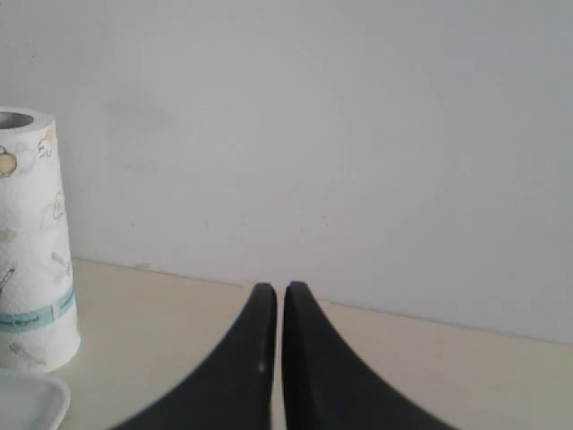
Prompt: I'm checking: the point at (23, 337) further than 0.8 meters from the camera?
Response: No

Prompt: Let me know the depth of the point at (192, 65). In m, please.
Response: That's 0.513 meters.

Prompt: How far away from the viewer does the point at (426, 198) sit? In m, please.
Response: The camera is 0.544 meters from the point at (426, 198).

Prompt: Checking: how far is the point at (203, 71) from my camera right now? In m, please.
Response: Roughly 0.514 meters.

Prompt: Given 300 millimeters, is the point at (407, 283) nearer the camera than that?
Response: No

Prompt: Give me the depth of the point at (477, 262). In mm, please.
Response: About 570 millimeters.

